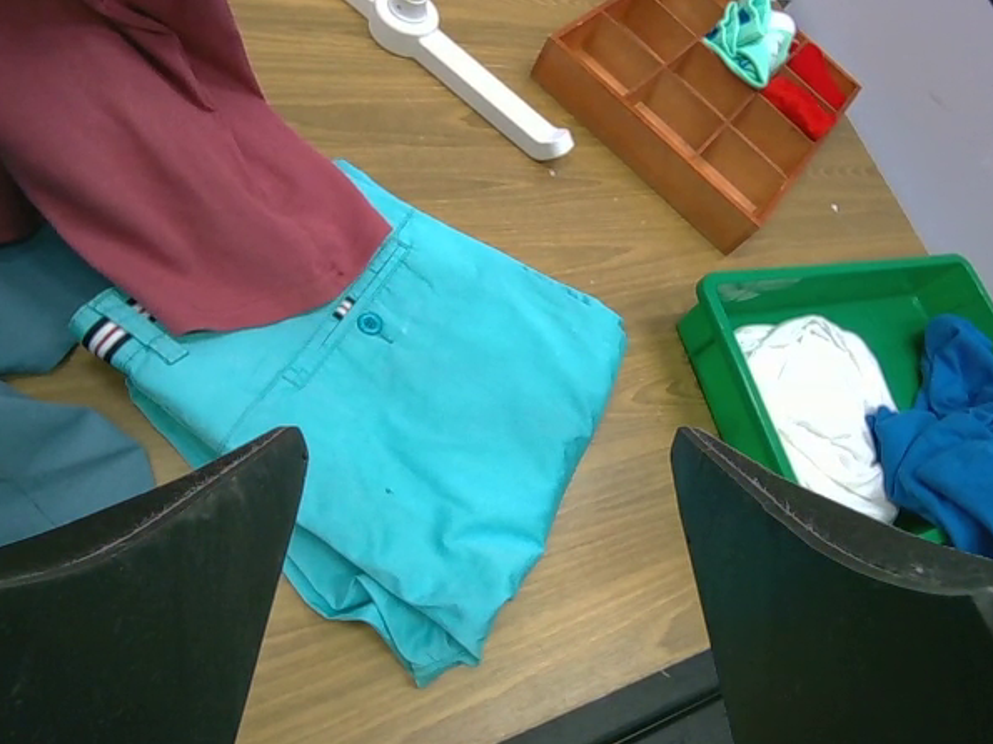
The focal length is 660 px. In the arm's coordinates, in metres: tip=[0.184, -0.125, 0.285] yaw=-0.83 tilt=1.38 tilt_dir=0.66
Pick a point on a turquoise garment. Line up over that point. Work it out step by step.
Turquoise garment: pixel (446, 391)
Spot straight below the gripper: (333, 598)
Offset right in the image ≈ 0.056 m
Offset up in the image ≈ 0.131 m
Image right, in the arm's axes = (cos(yaw), sin(yaw)) = (cos(-0.83), sin(-0.83)) = (0.675, -0.738)
Image up, in the arm's axes = (-sin(yaw), cos(yaw)) = (0.738, 0.675)
Move = offset right · image right + offset up · image up = 0.056 · (0.675, -0.738) + 0.131 · (0.738, 0.675) = (0.134, 0.047) m
Target = tip + move = (0.184, -0.125) + (0.134, 0.047) = (0.318, -0.078) m
Distance to move = √(0.134² + 0.047²) = 0.142 m
Lined up to begin with (within 0.02 m)? 0.142 ≥ 0.02, so no
